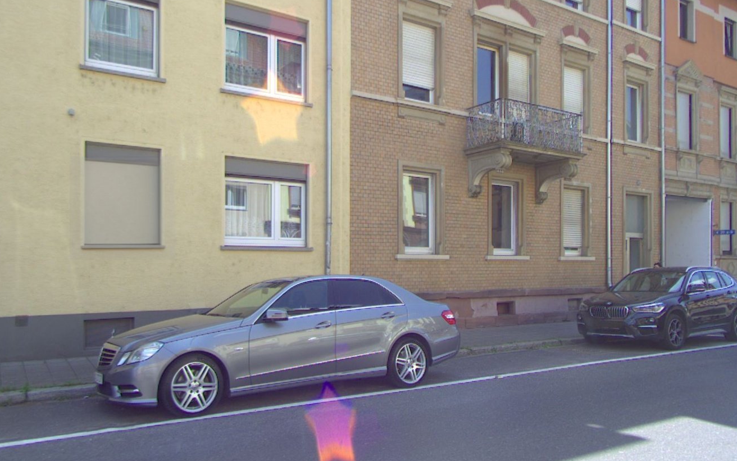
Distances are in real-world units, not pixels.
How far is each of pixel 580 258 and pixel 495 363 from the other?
8.24 metres

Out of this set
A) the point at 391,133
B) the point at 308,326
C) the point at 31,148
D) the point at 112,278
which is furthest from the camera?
the point at 391,133

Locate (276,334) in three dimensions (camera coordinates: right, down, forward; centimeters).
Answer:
(-106, 113, 617)

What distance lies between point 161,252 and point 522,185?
9.31 m

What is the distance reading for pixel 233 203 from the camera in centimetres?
1061

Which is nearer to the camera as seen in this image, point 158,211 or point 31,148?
point 31,148

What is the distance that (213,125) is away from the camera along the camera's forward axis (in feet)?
32.4

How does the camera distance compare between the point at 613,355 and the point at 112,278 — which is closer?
the point at 112,278

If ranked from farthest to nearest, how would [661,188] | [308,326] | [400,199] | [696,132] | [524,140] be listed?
[696,132] > [661,188] > [400,199] > [524,140] > [308,326]

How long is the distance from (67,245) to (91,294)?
848mm

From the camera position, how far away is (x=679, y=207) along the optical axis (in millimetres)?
20515

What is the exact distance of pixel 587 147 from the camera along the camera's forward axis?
1632 cm

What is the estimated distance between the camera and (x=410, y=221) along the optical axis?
48.9 feet

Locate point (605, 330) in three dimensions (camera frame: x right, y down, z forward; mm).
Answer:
(4736, 1941, 11487)

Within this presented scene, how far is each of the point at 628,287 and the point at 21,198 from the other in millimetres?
11353

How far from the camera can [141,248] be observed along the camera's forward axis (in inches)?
359

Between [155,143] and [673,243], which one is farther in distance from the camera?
[673,243]

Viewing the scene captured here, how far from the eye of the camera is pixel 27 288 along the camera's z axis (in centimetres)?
806

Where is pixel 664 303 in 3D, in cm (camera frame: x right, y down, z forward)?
(565, 136, 1106)

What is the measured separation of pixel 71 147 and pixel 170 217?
1.88 metres

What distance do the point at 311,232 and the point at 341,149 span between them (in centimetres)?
181

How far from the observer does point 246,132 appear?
10.3 metres

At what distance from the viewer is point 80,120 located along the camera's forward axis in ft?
28.2
